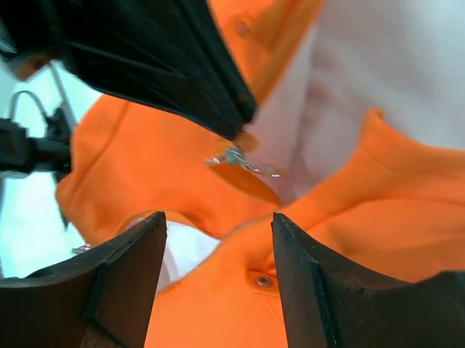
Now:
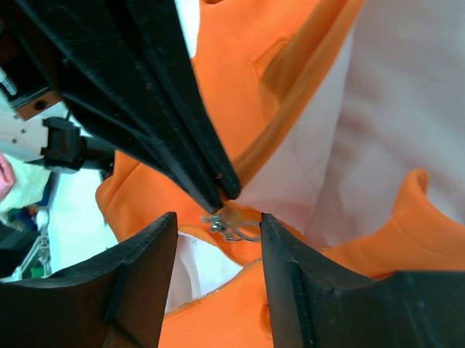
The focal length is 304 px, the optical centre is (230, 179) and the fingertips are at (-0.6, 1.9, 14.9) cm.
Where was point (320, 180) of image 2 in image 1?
[292, 140]
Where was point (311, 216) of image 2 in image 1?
[280, 180]
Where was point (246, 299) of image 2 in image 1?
[227, 269]
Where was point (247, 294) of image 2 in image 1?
[228, 264]
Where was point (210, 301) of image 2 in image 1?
[190, 280]
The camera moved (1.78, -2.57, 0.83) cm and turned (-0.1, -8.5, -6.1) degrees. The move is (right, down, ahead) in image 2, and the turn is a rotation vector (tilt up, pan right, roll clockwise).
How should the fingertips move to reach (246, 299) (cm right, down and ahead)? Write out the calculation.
Match in image 1: (227, 269)
Lens distortion: small
Corrected for the turn = (227, 269) rotated by (0.1, 8.5, 6.1) degrees = (263, 271)
Disparity in y = 271 - 299 = -28 px
Pixels from centre = 271 - 179 = 92 px
Depth = (focal length * move down - pixels from centre * move ahead) / disparity = (304 * (-2.57) - 92 * 0.83) / (-28) = (-781.28 - 76.36) / (-28) = -857.64 / (-28) = 30.6 cm
Right of the camera = (x - centre x) * depth / focal length = (246 - 230) * 30.6 / 304 = 1.6 cm
Down from the camera = (y - centre y) * depth / focal length = (299 - 179) * 30.6 / 304 = 12.1 cm
Offset = (right, down, depth) - fingertips = (1.6, 12.1, 30.6) - (-0.6, 1.9, 14.9) = (2.2, 10.2, 15.7) cm
Between the fingers? no
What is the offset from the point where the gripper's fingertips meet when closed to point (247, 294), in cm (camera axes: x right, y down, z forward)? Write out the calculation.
Match in image 1: (228, 264)
Lens distortion: small
Corrected for the turn = (228, 264) rotated by (0.1, 8.5, 6.1) degrees = (264, 266)
Disparity in y = 266 - 294 = -28 px
Pixels from centre = 266 - 179 = 87 px
Depth = (focal length * move down - pixels from centre * move ahead) / disparity = (304 * (-2.57) - 87 * 0.83) / (-28) = (-781.28 - 72.21) / (-28) = -853.49 / (-28) = 30.5 cm
Right of the camera = (x - centre x) * depth / focal length = (247 - 230) * 30.5 / 304 = 1.7 cm
Down from the camera = (y - centre y) * depth / focal length = (294 - 179) * 30.5 / 304 = 11.5 cm
Offset = (right, down, depth) - fingertips = (1.7, 11.5, 30.5) - (-0.6, 1.9, 14.9) = (2.3, 9.6, 15.6) cm
Between the fingers? no
